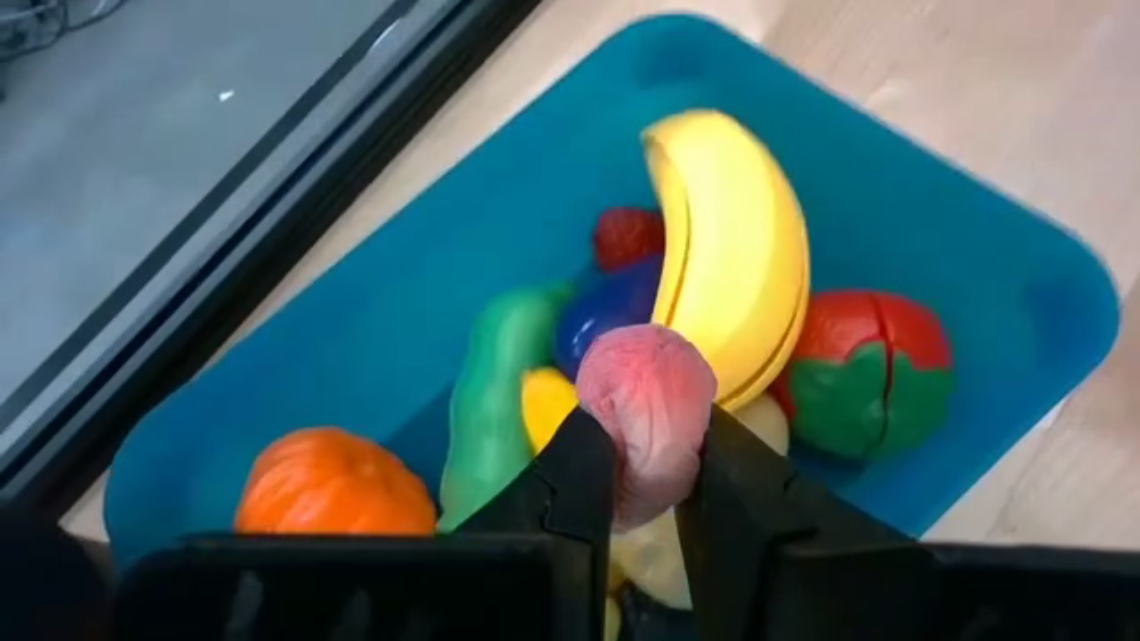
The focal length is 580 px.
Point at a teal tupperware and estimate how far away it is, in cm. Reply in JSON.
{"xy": [920, 234], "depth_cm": 12.7}
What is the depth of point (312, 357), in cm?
16.2
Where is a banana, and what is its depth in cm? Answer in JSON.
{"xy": [731, 301], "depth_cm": 12.9}
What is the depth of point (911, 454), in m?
0.144
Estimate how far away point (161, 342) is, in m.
0.214
